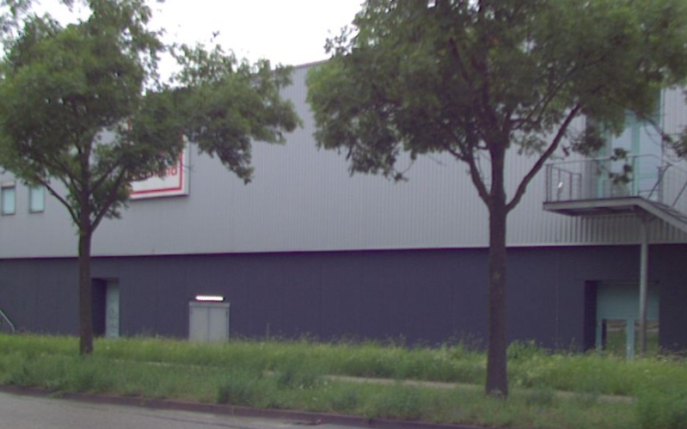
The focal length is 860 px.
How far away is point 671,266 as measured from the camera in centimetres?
2457

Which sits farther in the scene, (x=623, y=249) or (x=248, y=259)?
(x=248, y=259)

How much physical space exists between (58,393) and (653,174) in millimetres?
18220

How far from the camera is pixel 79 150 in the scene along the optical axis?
18.5m

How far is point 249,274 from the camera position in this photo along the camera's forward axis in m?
34.3

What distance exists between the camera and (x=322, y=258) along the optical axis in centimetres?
3212

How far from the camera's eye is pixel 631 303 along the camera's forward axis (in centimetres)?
2603

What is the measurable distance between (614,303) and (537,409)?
612 inches

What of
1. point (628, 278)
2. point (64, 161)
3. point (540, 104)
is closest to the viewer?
point (540, 104)

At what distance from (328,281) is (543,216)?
8740 mm

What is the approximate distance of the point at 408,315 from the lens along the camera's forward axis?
2956 centimetres

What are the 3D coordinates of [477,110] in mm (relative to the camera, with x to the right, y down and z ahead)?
(1908, -1428, 12555)

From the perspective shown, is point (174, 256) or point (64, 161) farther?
point (174, 256)

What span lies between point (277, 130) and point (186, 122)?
317cm

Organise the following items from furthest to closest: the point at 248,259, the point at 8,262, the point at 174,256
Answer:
the point at 8,262 > the point at 174,256 > the point at 248,259

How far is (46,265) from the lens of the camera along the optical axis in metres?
42.9

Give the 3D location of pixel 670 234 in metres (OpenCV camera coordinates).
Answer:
(9.08, 0.56, 24.41)

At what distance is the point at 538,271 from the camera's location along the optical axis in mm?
26876

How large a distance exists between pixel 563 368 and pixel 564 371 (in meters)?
0.05

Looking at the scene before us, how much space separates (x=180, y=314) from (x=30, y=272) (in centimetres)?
1167

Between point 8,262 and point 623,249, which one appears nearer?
point 623,249

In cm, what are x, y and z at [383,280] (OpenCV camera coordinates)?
(137, 230, 3035)

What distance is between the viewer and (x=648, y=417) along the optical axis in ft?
34.2
